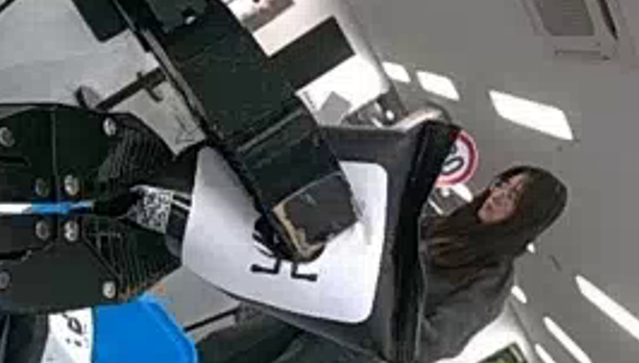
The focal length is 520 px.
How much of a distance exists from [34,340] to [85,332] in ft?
0.164

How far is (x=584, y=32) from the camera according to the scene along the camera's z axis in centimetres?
298.2

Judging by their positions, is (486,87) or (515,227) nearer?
(515,227)

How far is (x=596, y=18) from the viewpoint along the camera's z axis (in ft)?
9.271

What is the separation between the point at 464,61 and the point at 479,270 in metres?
3.723

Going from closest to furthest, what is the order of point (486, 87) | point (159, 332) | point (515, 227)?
1. point (159, 332)
2. point (515, 227)
3. point (486, 87)

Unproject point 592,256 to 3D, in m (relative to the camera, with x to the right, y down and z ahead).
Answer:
(2.437, 0.666, 4.541)

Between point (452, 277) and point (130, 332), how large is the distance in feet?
3.571

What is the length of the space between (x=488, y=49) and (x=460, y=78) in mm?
930

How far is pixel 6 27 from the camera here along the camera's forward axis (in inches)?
111.62

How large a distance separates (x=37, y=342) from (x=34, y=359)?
13 mm

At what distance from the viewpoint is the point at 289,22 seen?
22.351ft

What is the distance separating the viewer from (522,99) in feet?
13.805

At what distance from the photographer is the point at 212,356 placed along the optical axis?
5.026 ft

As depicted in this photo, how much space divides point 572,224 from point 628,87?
1941 millimetres

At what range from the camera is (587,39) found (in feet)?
9.848

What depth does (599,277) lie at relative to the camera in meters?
4.648

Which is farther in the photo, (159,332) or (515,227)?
(515,227)

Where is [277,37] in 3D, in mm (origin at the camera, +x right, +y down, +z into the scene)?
(-535, -1853, 6827)

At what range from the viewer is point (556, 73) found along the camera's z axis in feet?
11.493

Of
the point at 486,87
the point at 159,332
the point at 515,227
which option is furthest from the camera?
the point at 486,87

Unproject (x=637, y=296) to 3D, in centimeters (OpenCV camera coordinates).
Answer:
(263.6, 95.5, 417.0)
